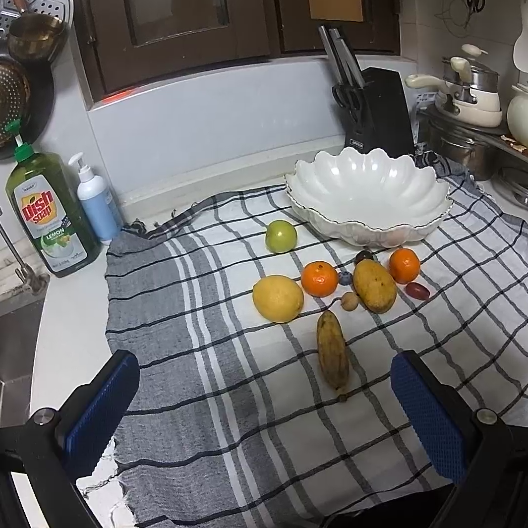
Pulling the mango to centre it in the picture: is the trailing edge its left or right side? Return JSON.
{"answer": "right"}

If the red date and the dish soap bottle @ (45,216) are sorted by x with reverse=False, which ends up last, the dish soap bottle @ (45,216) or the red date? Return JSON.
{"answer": "the red date"}

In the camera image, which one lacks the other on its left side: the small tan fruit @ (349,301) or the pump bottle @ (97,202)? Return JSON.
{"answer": "the pump bottle"}

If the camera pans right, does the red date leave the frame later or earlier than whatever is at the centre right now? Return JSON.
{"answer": "later"}

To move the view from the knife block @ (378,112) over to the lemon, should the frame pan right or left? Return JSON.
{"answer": "left"}

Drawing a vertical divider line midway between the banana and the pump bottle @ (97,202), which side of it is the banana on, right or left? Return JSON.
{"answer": "right"}

